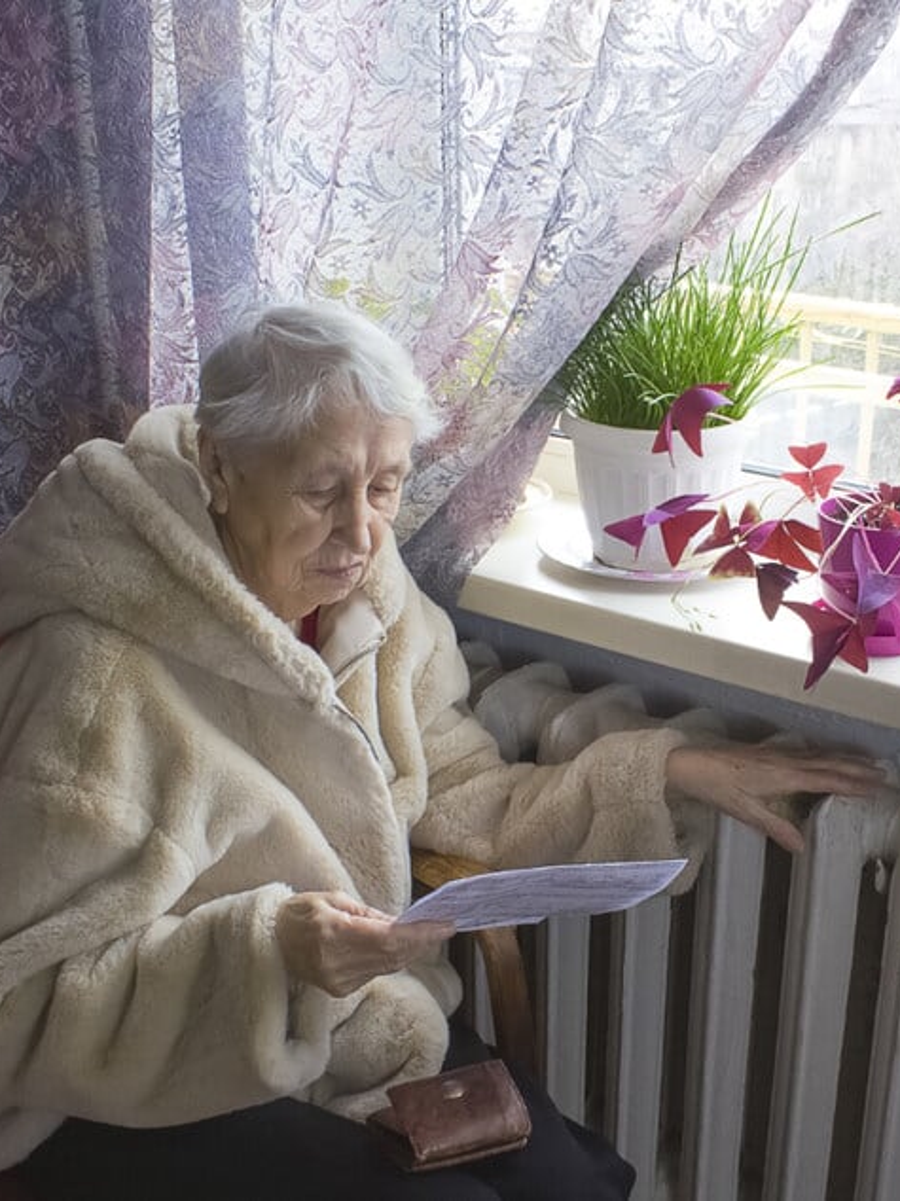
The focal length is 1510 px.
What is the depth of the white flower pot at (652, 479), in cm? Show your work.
Edge pixels: (565, 430), (748, 430)
True size ≈ 20.0 cm
Size in pixels = 748 - 565 = 183 px
Distance = focal length · true size / size in pixels = 1510 · 20.0 / 183 = 165.0 cm
